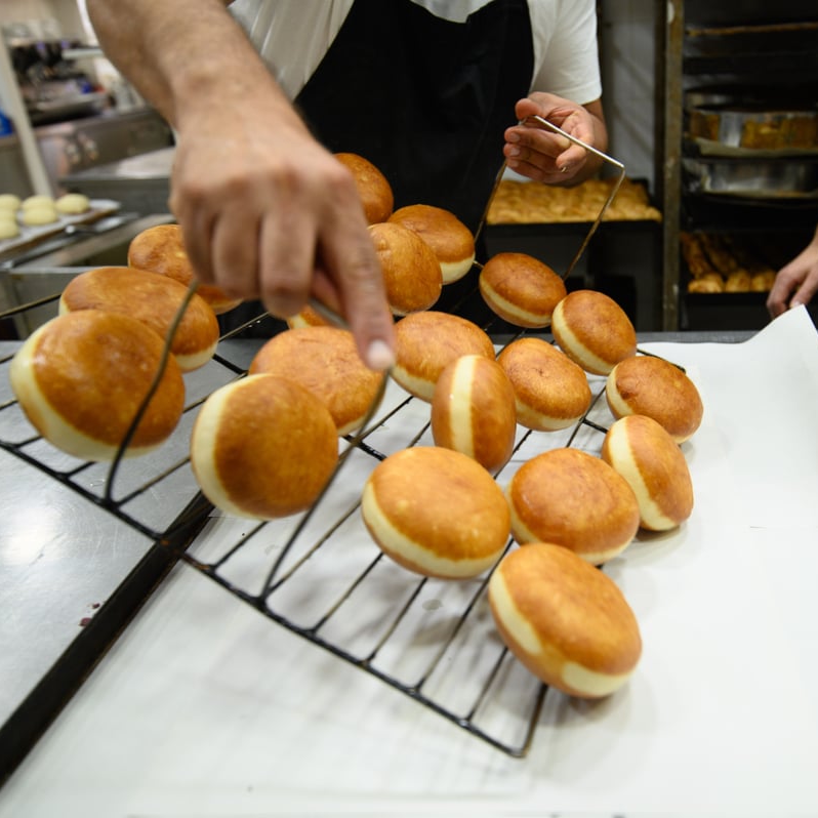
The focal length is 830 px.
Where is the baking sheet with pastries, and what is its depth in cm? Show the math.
Location: (568, 203)
Edges: (491, 203), (659, 210)
Apparent span = sqrt((659 - 491)^2 + (210 - 203)^2) = 168 px
True span: about 32.0 cm
Depth = focal length * true span / apparent span = 830 * 32.0 / 168 = 158.1 cm
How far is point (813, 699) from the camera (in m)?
0.493
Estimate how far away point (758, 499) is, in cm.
63.8
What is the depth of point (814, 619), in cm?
53.8
